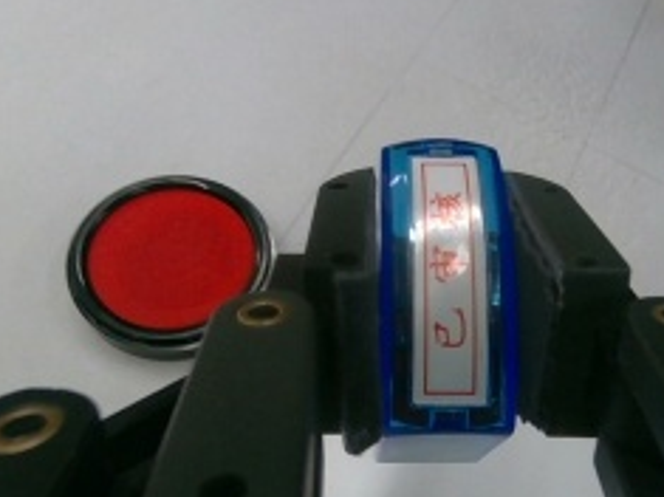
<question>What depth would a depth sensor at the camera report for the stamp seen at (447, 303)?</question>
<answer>83 millimeters.</answer>
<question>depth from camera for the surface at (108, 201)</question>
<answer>227 millimeters.</answer>
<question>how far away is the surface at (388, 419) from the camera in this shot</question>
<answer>88 millimeters.</answer>
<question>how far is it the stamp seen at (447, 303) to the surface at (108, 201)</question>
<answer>173 millimeters.</answer>
